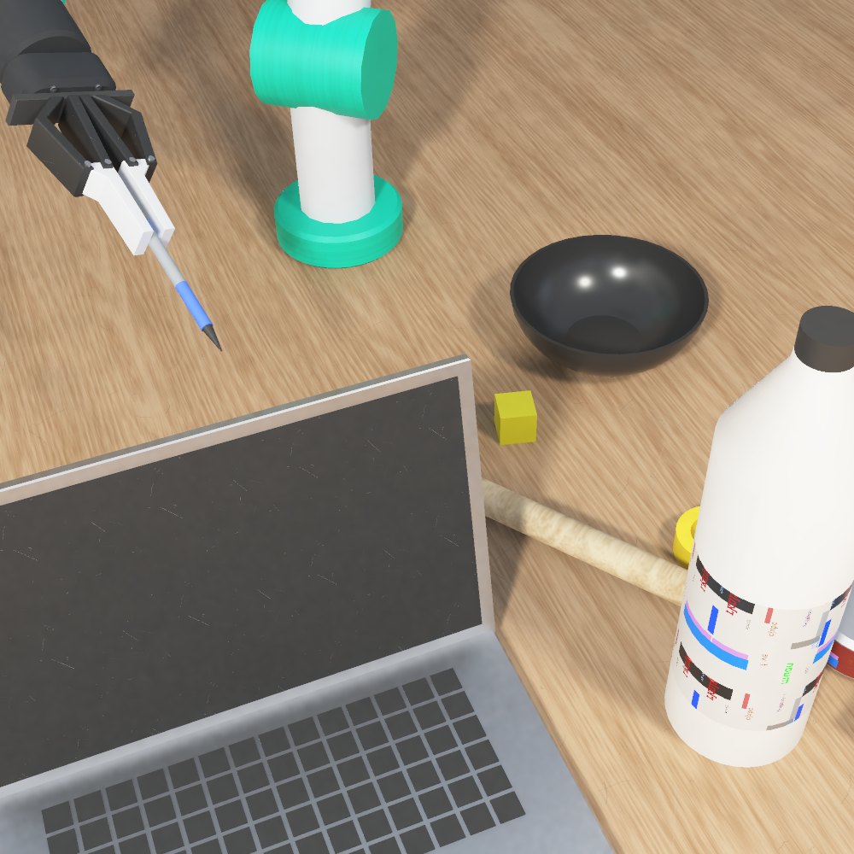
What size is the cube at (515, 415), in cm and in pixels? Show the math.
Physical span ~ 3.9 cm
Edge pixels: (513, 392), (518, 443)
Span in the image = sqrt((518 - 513)**2 + (443 - 392)**2) = 51 px
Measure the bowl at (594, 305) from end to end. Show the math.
Physical span ~ 15.7 cm
Edge pixels: (512, 305), (707, 305)
Span in the image = 707 - 512 = 195 px
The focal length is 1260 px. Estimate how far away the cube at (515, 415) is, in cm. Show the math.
Depth = focal length * physical span / span in the image = 1260 * 3.9 / 51 = 96.4 cm
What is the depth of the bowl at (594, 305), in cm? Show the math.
Depth = focal length * physical span / span in the image = 1260 * 15.7 / 195 = 101.4 cm
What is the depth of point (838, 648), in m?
0.798
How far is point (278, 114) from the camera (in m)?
1.341
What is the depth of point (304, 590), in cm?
75.7
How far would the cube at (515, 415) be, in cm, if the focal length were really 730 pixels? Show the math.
Depth = focal length * physical span / span in the image = 730 * 3.9 / 51 = 55.8 cm
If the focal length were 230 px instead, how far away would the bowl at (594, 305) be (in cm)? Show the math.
Depth = focal length * physical span / span in the image = 230 * 15.7 / 195 = 18.5 cm
